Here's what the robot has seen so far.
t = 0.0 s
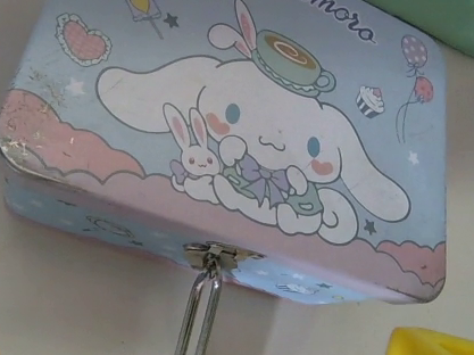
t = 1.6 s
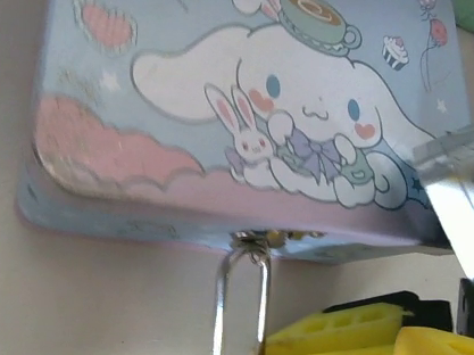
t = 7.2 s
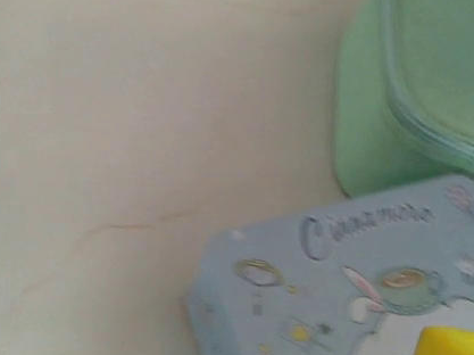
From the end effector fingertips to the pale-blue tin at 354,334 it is 13.0 cm.
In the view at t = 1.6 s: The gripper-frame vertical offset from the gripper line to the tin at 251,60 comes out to 4.6 cm up.
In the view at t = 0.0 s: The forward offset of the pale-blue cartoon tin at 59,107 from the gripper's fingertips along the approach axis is 6.6 cm.
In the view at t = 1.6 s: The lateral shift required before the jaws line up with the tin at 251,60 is 2.0 cm right.
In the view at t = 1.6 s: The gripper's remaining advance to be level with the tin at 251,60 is 7.8 cm.
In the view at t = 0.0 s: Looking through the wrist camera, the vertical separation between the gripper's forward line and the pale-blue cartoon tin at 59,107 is 3.4 cm up.
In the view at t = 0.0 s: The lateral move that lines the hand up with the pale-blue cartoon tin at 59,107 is 4.0 cm left.
